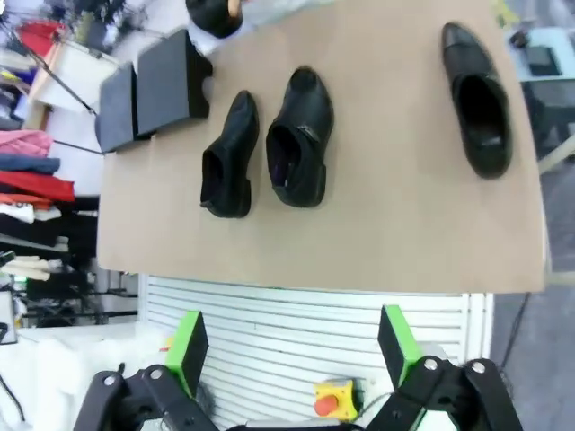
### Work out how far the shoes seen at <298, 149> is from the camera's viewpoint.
51.4 centimetres.

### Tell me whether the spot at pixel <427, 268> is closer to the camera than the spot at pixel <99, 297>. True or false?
True.

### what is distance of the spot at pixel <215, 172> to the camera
60.8 centimetres.

